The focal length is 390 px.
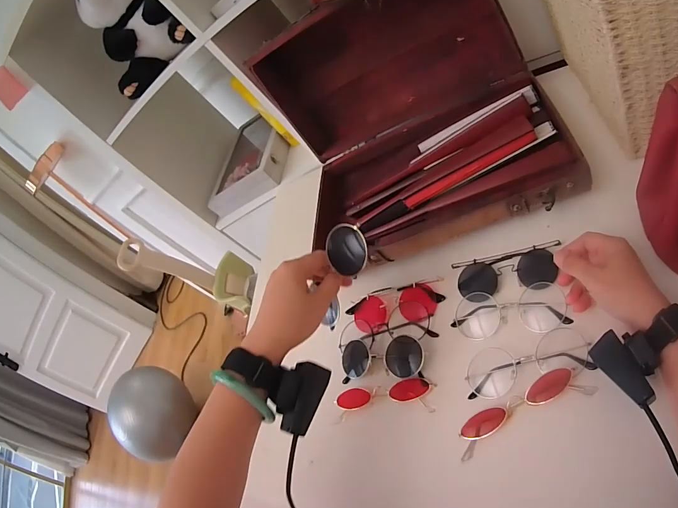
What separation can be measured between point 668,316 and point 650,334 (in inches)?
0.85

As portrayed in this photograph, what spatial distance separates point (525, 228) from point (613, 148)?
17.0cm

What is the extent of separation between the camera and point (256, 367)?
0.321 m

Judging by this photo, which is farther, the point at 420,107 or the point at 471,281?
the point at 420,107

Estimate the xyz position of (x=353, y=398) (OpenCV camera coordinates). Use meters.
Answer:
(0.014, 0.168, 0.432)

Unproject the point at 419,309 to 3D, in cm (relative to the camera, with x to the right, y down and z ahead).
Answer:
(9.4, 6.5, 44.4)

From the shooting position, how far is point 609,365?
24.0 centimetres

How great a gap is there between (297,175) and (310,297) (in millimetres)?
473

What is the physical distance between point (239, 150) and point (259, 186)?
22.5cm

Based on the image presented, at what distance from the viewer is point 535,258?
0.380m

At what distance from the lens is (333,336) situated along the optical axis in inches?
19.22

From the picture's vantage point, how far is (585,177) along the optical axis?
344 mm

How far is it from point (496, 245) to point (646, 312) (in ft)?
0.662

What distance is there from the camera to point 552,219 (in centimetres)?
39.5

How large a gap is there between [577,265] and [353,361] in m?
0.285

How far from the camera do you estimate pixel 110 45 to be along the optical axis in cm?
60.6

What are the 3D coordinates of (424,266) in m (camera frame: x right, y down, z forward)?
(0.103, 0.015, 0.463)

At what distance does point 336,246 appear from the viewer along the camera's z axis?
399 mm

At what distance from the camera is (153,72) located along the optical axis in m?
0.644
